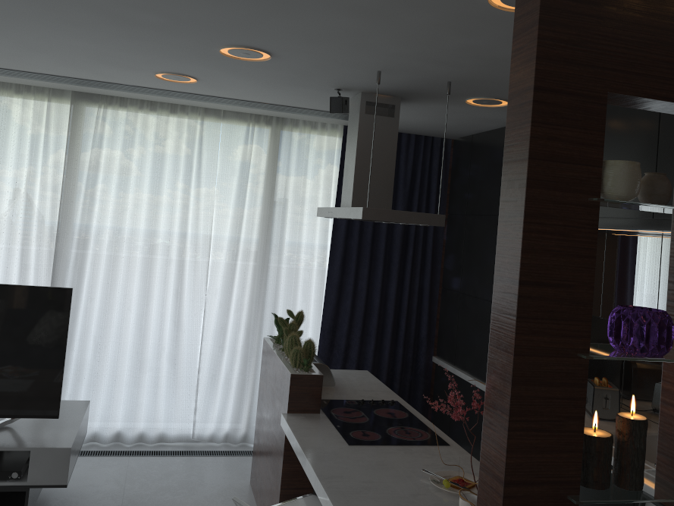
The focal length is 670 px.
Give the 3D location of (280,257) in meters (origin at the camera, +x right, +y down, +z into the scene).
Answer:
(-0.44, 0.03, 5.32)

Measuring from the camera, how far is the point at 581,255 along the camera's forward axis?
4.60 feet

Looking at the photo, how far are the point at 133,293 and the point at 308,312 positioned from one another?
1.35 meters

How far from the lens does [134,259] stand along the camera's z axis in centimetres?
505

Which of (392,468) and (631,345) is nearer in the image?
(631,345)

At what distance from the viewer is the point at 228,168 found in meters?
5.16

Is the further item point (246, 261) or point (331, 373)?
point (246, 261)

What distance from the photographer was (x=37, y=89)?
189 inches

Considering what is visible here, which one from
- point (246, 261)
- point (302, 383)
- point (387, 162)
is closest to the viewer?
point (302, 383)

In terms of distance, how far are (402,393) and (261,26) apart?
12.0 ft

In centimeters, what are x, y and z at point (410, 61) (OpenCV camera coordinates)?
(34, -89, 307)

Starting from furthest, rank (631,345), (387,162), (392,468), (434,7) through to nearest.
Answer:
1. (387,162)
2. (392,468)
3. (434,7)
4. (631,345)

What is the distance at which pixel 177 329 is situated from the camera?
5.11 metres

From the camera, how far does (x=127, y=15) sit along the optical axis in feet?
8.92

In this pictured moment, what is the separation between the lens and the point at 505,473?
1.39 m

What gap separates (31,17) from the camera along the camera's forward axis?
9.45 ft

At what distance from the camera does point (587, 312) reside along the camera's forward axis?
4.64ft

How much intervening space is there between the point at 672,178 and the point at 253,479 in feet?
10.2

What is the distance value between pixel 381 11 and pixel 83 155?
3.26 meters

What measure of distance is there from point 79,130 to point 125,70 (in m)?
1.22

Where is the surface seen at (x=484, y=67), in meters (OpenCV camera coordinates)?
(0.69, -0.86, 3.05)

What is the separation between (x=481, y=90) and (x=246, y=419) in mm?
3174

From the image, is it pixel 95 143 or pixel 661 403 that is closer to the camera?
pixel 661 403
